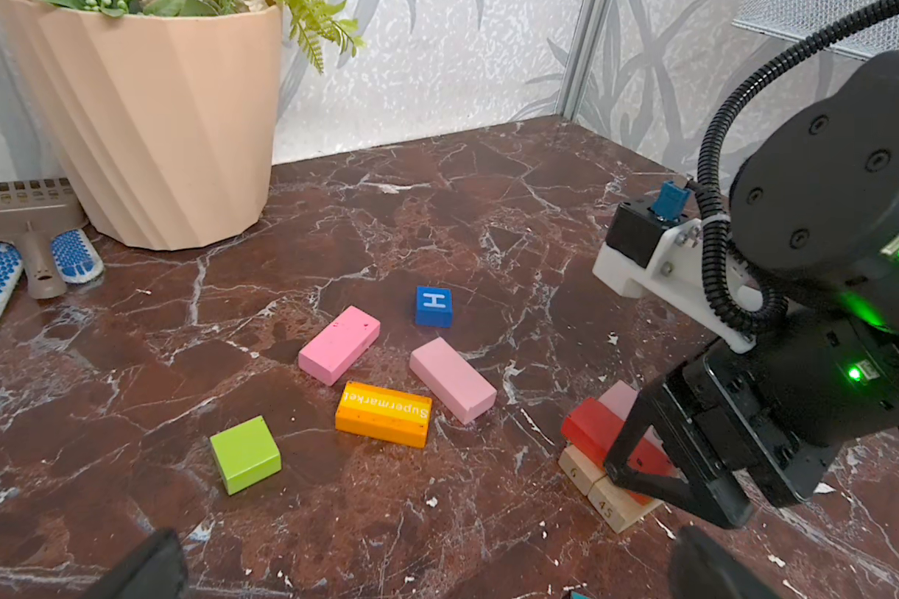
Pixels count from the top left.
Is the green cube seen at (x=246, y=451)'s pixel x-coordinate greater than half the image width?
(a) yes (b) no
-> (b)
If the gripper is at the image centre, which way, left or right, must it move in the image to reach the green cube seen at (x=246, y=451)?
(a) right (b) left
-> (b)
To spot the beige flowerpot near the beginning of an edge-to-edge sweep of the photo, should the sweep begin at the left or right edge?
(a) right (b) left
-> (b)
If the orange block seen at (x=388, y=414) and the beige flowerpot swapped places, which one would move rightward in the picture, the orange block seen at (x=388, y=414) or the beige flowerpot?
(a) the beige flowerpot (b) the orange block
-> (a)
